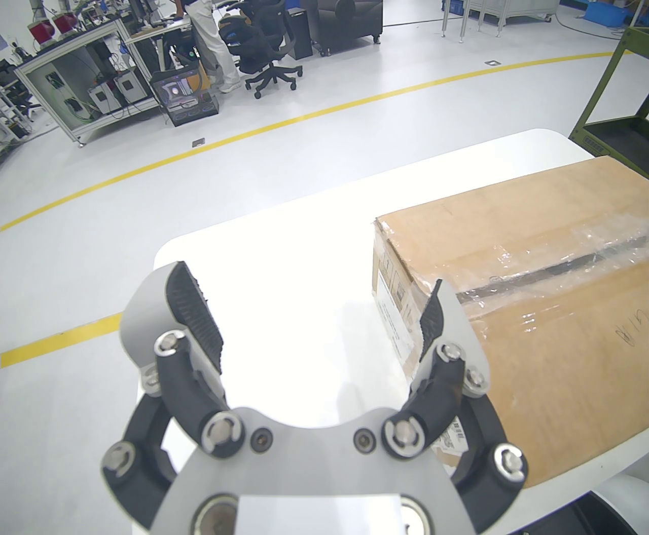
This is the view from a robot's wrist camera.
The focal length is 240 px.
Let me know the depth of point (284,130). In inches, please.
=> Looks like 76.9 inches.
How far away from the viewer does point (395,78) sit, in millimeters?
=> Around 2224 millimeters.
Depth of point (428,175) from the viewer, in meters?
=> Roughly 0.530 meters from the viewpoint.
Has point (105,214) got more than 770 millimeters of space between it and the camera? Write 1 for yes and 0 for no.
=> 1
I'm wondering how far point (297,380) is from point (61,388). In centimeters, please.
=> ~139.2 centimeters
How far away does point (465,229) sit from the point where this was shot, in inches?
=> I'd say 9.5 inches.
